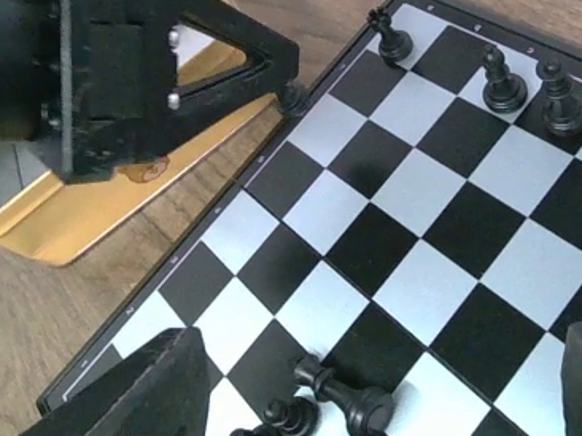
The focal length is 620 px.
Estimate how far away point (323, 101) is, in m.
0.319
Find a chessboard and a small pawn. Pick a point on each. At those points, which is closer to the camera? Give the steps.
Chessboard: pixel (414, 236), depth ~ 25.9 cm
Small pawn: pixel (298, 416), depth ~ 23.1 cm
Comparison: 23.1 < 25.9
Closer: small pawn
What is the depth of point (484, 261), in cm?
24.2
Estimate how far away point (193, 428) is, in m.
0.091
